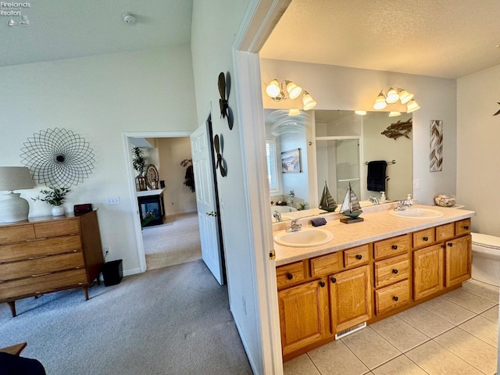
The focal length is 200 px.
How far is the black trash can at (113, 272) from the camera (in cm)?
270.3
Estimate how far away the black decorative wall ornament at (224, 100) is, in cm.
133.2
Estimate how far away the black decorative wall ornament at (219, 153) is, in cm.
179.2
